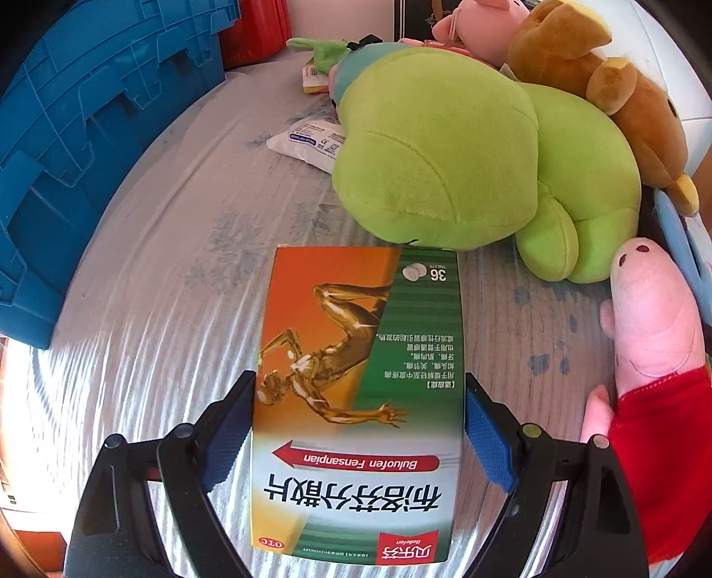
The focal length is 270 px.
Is the spot at (252,226) nearer to the camera than the medicine box located at (356,400), or the other way round?
The medicine box located at (356,400)
Is the spot at (196,230) nearer to the camera than the spot at (543,209), or the other way round?
The spot at (543,209)
Is the spot at (343,291) nearer to the camera than the spot at (175,355), or the other way round?
The spot at (343,291)
